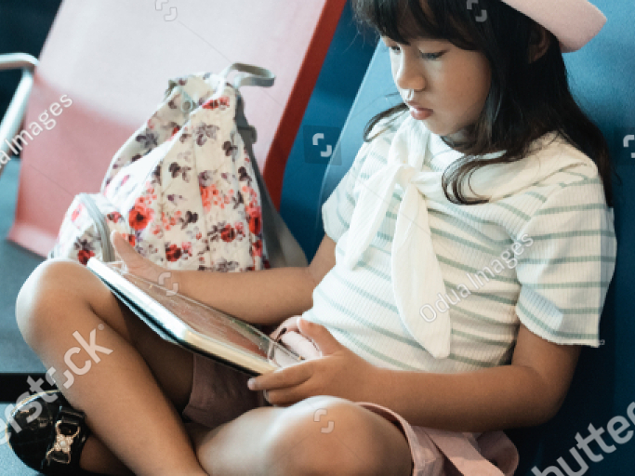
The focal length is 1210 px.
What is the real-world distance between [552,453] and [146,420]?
1.26 feet

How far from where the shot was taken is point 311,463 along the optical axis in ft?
3.15

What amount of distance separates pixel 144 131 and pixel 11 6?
1184 mm

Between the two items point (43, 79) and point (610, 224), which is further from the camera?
point (43, 79)

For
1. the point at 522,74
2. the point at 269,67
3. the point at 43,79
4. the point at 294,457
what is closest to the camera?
the point at 294,457

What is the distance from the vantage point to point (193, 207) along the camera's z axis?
1.35m

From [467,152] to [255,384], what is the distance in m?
0.32

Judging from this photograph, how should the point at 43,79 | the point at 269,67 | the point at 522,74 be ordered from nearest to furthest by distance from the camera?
1. the point at 522,74
2. the point at 269,67
3. the point at 43,79

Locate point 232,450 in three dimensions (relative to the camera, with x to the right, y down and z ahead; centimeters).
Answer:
(-7, 18, 106)

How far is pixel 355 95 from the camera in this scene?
170 centimetres

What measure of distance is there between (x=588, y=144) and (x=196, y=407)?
0.46 metres

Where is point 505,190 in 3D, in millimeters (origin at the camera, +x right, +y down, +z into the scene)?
(175, -45, 1128)

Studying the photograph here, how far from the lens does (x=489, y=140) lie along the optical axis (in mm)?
1144

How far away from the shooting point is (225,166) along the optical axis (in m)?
1.36

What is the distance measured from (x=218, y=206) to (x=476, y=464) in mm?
437

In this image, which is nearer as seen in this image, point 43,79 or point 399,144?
point 399,144

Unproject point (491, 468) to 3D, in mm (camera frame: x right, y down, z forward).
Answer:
(155, 205, 1093)

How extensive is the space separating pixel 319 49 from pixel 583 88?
437 millimetres

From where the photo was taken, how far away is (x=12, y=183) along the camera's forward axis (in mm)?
3544

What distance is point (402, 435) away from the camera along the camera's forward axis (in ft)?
3.37

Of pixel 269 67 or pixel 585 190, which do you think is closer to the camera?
pixel 585 190

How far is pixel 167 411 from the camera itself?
115 cm

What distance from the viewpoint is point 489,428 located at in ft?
3.52
